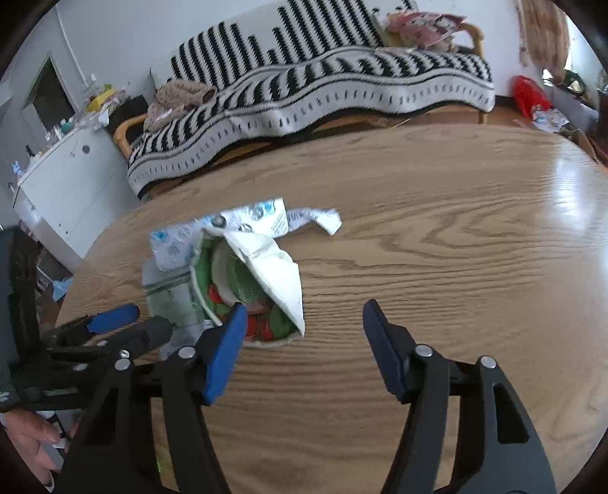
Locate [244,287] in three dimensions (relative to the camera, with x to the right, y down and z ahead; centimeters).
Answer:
(-3.8, 2.4, 13.9)

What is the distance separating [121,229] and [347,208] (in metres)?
0.464

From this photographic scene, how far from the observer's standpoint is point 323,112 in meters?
0.678

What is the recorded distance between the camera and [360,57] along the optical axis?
2.024 feet

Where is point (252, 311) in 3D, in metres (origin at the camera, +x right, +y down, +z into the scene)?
(-0.034, 0.040, 0.144)

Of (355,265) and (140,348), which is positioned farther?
(355,265)

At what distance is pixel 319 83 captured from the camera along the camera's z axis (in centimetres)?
61.5

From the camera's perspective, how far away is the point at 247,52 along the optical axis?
0.872 metres

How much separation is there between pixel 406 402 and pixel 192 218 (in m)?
0.310

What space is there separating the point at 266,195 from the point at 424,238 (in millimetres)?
177

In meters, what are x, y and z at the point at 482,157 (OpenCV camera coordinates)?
(0.215, -0.112, 0.206)

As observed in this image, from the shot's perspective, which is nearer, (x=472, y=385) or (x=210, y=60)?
(x=472, y=385)

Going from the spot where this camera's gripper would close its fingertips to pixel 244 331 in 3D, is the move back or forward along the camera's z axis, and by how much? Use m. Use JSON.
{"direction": "back", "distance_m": 0.019}

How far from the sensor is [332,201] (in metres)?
0.226

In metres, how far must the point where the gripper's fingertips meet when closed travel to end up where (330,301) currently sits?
0.037

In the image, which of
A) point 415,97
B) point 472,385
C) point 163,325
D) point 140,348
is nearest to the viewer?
point 472,385

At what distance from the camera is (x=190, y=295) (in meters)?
0.158

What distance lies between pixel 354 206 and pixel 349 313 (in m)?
0.104

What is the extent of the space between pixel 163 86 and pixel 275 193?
1.338 m

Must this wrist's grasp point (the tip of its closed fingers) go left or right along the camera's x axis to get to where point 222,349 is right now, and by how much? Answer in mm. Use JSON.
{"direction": "left", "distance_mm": 34}

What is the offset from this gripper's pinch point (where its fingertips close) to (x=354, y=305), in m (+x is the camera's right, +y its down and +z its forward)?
(0.032, 0.002, 0.025)

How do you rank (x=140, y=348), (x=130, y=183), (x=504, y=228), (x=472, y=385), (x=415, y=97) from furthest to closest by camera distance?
(x=130, y=183)
(x=415, y=97)
(x=504, y=228)
(x=140, y=348)
(x=472, y=385)

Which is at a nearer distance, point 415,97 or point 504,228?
point 504,228

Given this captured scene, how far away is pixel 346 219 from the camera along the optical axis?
0.205m

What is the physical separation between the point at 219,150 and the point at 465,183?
0.817m

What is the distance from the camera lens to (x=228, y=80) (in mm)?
952

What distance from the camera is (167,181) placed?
866 mm
